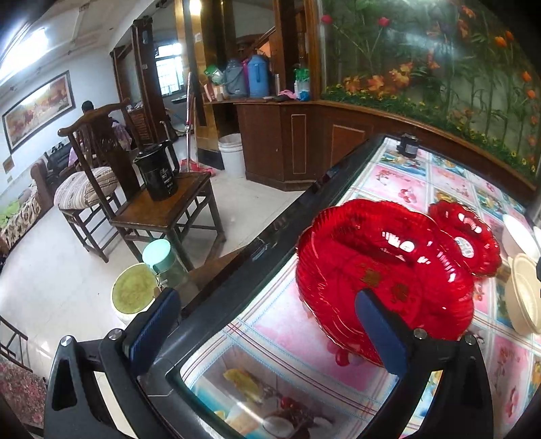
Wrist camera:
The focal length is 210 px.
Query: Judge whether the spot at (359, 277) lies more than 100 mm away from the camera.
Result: yes
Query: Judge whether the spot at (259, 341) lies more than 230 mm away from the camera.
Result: no
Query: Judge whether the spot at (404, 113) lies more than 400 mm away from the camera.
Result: yes
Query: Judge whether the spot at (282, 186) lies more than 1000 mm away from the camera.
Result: yes
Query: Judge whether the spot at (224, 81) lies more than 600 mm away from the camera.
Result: yes
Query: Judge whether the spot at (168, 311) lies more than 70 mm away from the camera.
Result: yes
